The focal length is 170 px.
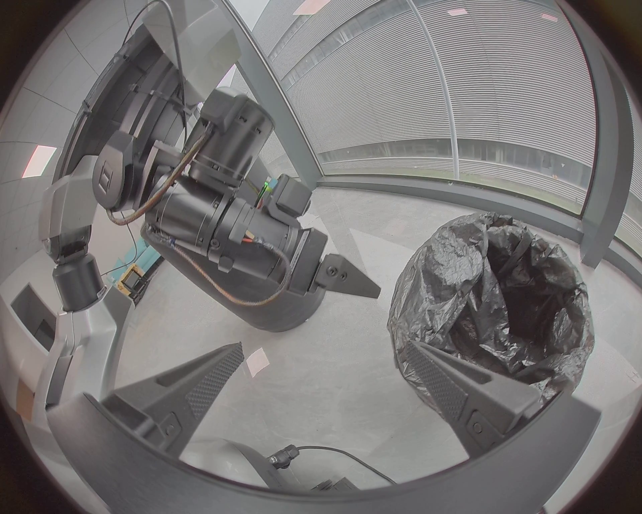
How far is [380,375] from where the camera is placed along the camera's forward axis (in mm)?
301

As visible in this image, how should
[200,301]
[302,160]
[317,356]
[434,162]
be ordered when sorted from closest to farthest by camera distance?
[317,356] < [434,162] < [200,301] < [302,160]

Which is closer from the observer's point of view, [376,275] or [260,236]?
[260,236]

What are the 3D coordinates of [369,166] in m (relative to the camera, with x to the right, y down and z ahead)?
(0.276, -0.506, 0.884)

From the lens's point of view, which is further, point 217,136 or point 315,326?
point 315,326

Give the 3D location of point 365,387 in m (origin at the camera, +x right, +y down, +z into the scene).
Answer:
(0.090, 0.261, 0.294)

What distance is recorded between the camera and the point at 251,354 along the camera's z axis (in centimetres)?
46.7

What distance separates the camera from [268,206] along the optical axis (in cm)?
14.5

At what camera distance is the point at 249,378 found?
16.06 inches

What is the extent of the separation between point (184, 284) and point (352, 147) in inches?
58.26

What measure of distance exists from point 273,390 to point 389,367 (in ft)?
0.94

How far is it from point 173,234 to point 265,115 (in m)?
0.12

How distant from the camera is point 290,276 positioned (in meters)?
0.12

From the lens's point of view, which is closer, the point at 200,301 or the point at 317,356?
the point at 317,356

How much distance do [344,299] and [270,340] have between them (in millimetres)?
253

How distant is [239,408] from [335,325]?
35.4cm

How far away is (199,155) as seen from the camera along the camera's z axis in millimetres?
99

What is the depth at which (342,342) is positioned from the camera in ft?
1.28

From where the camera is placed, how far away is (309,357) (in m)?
0.39

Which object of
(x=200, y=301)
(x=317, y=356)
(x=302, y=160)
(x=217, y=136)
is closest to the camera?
(x=217, y=136)

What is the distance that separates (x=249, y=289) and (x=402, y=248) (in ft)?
1.53

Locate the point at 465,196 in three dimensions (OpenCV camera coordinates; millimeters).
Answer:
(534, -222, 502)

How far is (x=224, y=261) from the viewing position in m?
0.13
